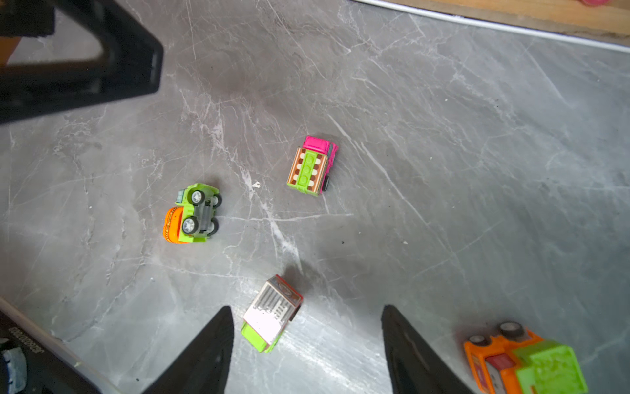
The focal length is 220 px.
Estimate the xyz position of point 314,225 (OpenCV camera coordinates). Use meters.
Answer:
(0.006, 0.029, 0.191)

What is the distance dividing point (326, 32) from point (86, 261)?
0.324 metres

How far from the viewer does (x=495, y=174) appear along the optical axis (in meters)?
0.177

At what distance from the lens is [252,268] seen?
19.3 cm

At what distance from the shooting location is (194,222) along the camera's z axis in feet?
0.580

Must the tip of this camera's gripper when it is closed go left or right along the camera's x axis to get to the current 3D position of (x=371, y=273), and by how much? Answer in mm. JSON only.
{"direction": "right", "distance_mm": 52}

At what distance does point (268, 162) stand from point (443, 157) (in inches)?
6.01

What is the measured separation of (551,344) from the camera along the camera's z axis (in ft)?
0.434

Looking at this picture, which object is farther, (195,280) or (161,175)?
(161,175)

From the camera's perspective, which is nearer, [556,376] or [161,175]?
[556,376]

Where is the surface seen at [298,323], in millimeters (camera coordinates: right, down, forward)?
(-7, 101, 179)

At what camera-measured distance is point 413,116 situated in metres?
0.196

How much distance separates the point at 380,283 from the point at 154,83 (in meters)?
0.180

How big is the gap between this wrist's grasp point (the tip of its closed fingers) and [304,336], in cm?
10.1

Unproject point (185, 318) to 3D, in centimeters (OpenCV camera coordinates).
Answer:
(-10.7, 10.6, 19.4)

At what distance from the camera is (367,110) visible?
20.4 cm

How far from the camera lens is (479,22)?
200mm

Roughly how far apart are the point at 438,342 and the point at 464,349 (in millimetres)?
17

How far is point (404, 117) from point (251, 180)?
149 millimetres

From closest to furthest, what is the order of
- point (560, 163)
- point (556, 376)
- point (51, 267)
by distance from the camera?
point (556, 376) < point (560, 163) < point (51, 267)

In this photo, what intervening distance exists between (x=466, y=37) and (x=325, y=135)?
0.155 metres

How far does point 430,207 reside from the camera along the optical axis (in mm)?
180

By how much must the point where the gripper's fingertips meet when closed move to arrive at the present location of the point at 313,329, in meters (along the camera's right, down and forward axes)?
(0.006, 0.053, 0.082)

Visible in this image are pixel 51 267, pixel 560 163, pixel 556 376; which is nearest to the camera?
pixel 556 376

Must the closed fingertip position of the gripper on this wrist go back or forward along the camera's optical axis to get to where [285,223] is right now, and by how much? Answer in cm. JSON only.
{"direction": "forward", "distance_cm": 10.1}

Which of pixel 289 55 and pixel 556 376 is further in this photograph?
pixel 289 55

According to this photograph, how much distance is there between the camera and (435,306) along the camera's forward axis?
0.166 m
